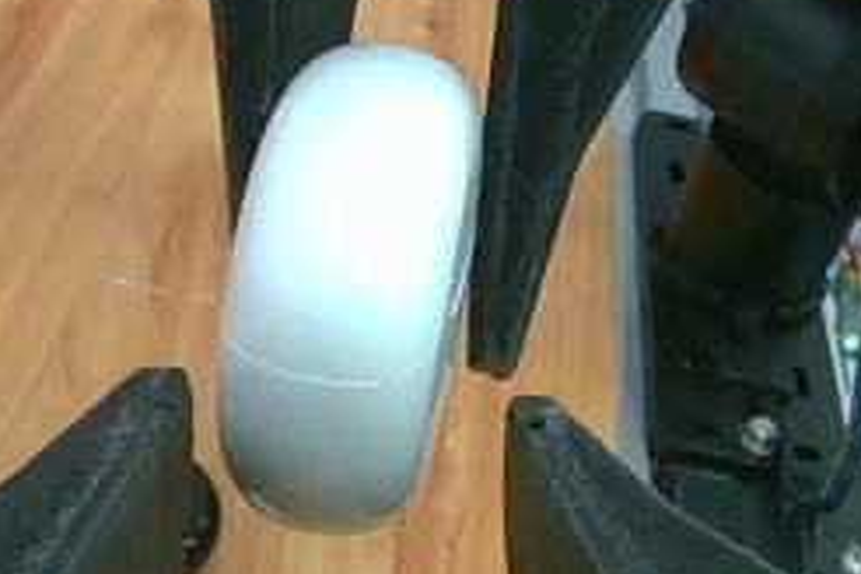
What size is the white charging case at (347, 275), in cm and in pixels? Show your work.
Physical span ~ 4.5 cm
Edge pixels: (306, 525), (386, 45)
Span in the image = sqrt((386 - 306)**2 + (525 - 45)**2) = 487 px
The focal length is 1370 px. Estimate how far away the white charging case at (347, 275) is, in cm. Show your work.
Distance from the camera = focal length * physical span / span in the image = 1370 * 4.5 / 487 = 12.7 cm
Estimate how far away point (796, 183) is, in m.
0.47
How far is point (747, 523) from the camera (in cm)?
44.7
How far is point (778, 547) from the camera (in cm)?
44.0
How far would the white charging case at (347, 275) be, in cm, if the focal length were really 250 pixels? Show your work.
Distance from the camera = focal length * physical span / span in the image = 250 * 4.5 / 487 = 2.3 cm
